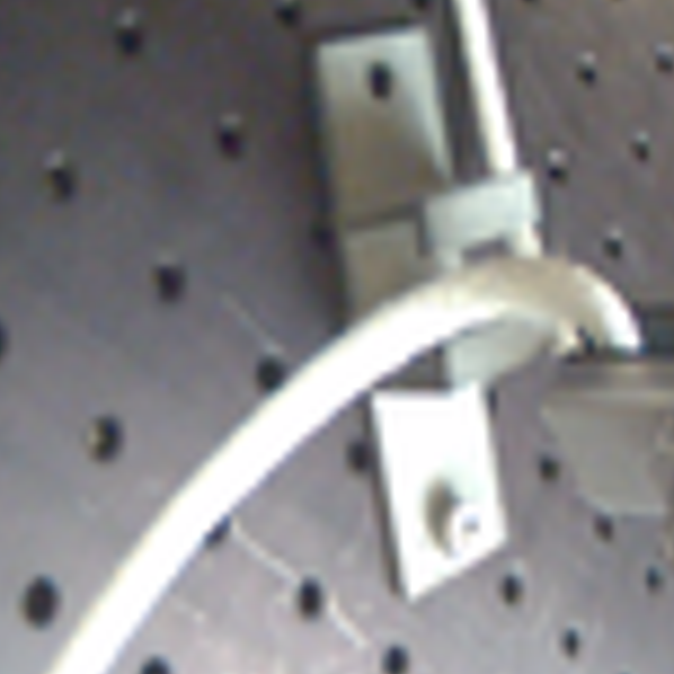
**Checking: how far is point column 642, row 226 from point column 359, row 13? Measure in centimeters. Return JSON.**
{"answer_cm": 9.6}

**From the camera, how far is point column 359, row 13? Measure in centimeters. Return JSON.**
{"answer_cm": 19.3}

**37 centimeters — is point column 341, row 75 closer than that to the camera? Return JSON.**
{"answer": true}

